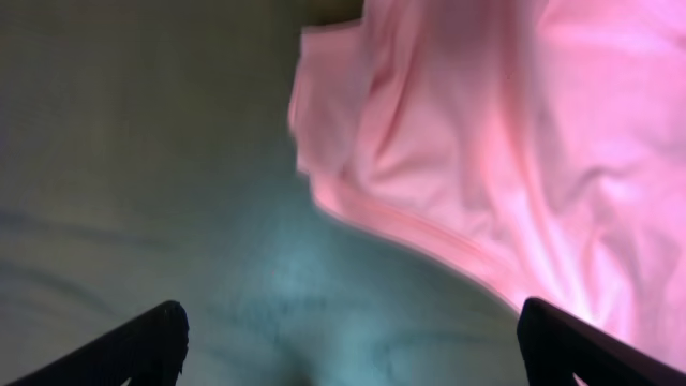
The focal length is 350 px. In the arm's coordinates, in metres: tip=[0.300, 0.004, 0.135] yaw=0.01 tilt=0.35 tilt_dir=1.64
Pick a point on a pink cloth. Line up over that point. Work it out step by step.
Pink cloth: pixel (489, 110)
Where the gripper would land: (348, 219)
Error right in the picture ≈ 0.092 m
Error up in the picture ≈ 0.074 m
Picture right, in the arm's axes = (cos(yaw), sin(yaw)) = (cos(0.01), sin(0.01)) = (1.000, 0.010)
Picture up, in the arm's axes = (-sin(yaw), cos(yaw)) = (-0.010, 1.000)
Move = error right · picture right + error up · picture up = 0.092 · (1.000, 0.010) + 0.074 · (-0.010, 1.000) = (0.091, 0.075) m
Target = tip + move = (0.300, 0.004) + (0.091, 0.075) = (0.391, 0.079) m
Length of the move = √(0.091² + 0.075²) = 0.118 m
Lined up already (within 0.02 m)? 0.118 ≥ 0.02, so no
